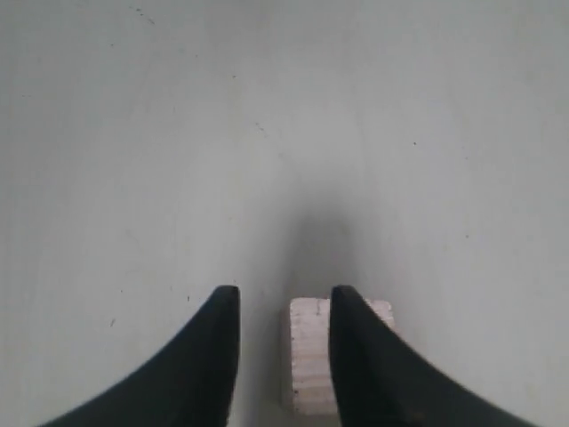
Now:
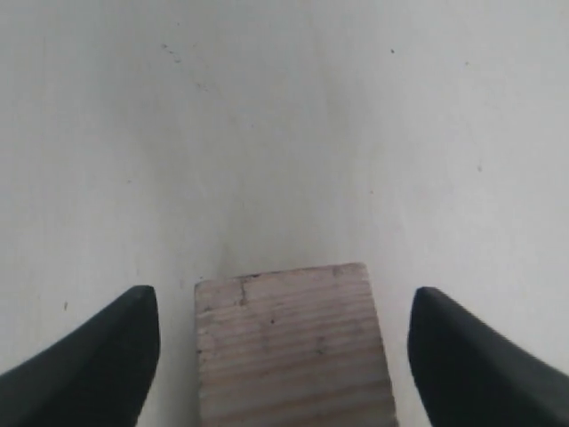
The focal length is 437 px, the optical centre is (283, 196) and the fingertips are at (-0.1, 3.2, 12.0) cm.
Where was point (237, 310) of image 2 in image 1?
[315, 317]
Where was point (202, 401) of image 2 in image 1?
[293, 367]
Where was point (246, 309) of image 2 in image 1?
[320, 317]
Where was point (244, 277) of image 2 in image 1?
[319, 299]
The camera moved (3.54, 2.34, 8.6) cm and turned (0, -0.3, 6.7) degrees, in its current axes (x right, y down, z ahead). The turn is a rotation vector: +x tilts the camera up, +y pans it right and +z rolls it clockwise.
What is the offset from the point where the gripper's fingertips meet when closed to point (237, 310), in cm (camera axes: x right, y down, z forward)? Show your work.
In image 1: (315, 317)
Lens distortion: small
Corrected for the turn = (315, 317) rotated by (0, 0.3, -6.7) degrees = (331, 312)
Parallax in x = 331 − 237 = 94 px
Pixels from centre = 331 − 283 = 48 px
Depth = (focal length × move right − pixels from centre × move ahead) / parallax = (437 × 3.54 − 48 × 8.6) / 94 = (1546.98 − 412.8) / 94 = 1134.18 / 94 = 12.1 cm
Right of the camera = (x − centre x) × depth / focal length = (237 − 283) × 12.1 / 437 = -1.3 cm
Down from the camera = (y − centre y) × depth / focal length = (310 − 196) × 12.1 / 437 = 3.2 cm
From the fingertips = (right, down, depth) − fingertips = (-1.3, 3.2, 12.1) − (-0.1, 3.2, 12.0) = (-1.2, 0.0, 0.1) cm
Would the fingertips close on that exact spot? yes
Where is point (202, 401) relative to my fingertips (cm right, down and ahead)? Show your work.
In image 1: (293, 367)
Lens distortion: small
Corrected for the turn = (293, 367) rotated by (0, 0.3, -6.7) degrees = (315, 365)
Parallax in x = 315 − 202 = 113 px
Pixels from centre = 315 − 283 = 32 px
Depth = (focal length × move right − pixels from centre × move ahead) / parallax = (437 × 3.54 − 32 × 8.6) / 113 = (1546.98 − 275.2) / 113 = 1271.78 / 113 = 11.3 cm
Right of the camera = (x − centre x) × depth / focal length = (202 − 283) × 11.3 / 437 = -2.1 cm
Down from the camera = (y − centre y) × depth / focal length = (401 − 196) × 11.3 / 437 = 5.3 cm
From the fingertips = (right, down, depth) − fingertips = (-2.1, 5.3, 11.3) − (-0.1, 3.2, 12.0) = (-2.0, 2.1, -0.7) cm
Would the fingertips close on that exact spot? maybe
